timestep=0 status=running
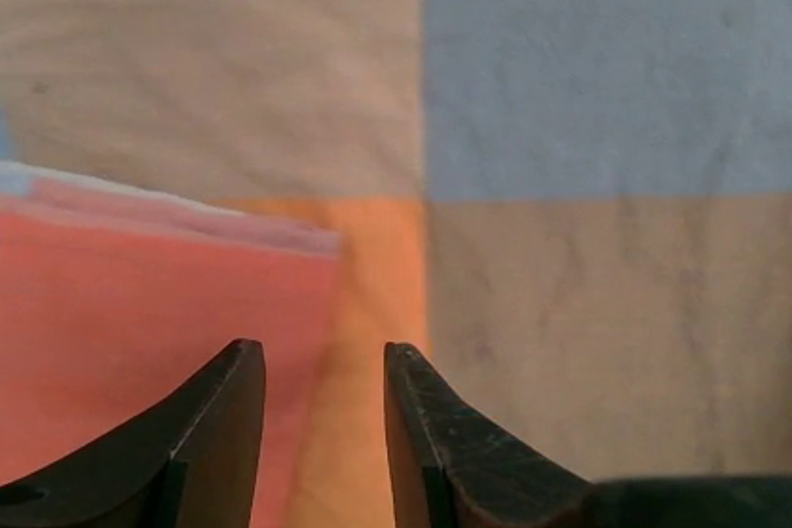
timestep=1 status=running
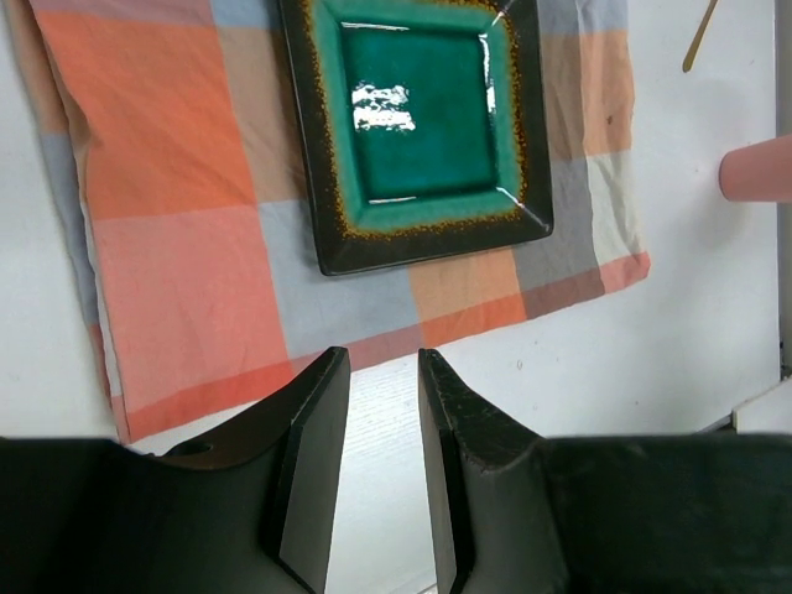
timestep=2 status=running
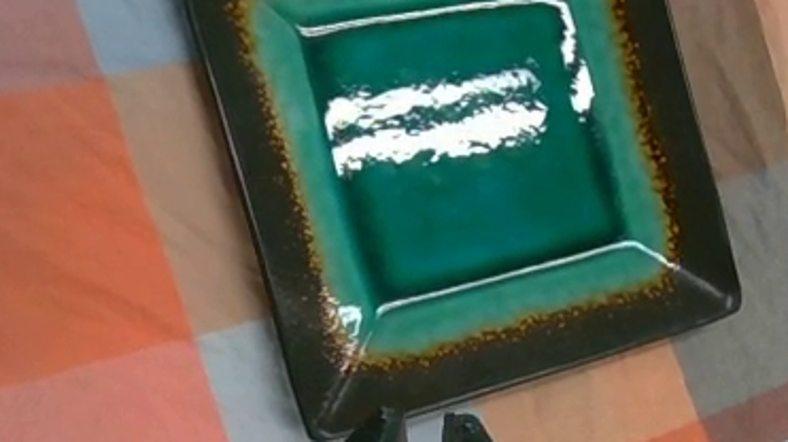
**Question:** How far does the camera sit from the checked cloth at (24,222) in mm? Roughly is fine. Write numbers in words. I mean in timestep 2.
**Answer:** Two hundred ninety-eight millimetres.

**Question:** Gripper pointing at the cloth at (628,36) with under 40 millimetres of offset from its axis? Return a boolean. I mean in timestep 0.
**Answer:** False

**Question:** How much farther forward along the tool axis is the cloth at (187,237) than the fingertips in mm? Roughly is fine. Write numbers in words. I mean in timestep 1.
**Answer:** One hundred twenty-six millimetres.

